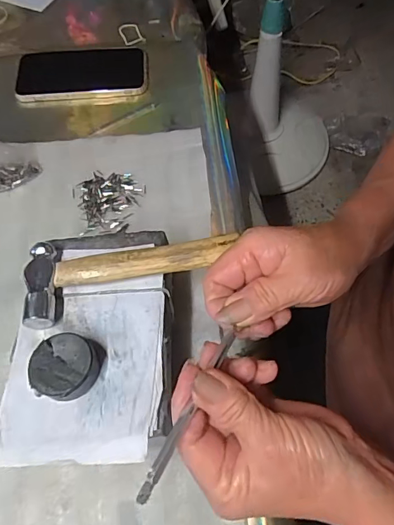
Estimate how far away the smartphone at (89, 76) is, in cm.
51.0
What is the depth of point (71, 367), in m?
0.263
